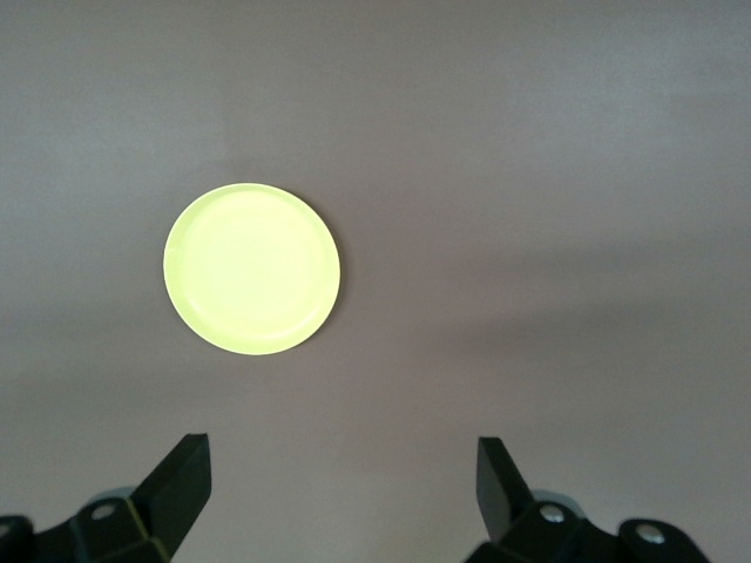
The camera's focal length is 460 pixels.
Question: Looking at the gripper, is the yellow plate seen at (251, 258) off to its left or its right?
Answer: left

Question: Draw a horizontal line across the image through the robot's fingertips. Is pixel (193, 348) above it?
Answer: yes

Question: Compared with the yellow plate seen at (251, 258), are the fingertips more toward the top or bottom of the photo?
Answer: bottom

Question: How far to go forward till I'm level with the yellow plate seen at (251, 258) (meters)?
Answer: 0.336 meters

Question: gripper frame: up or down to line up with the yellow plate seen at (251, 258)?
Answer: up

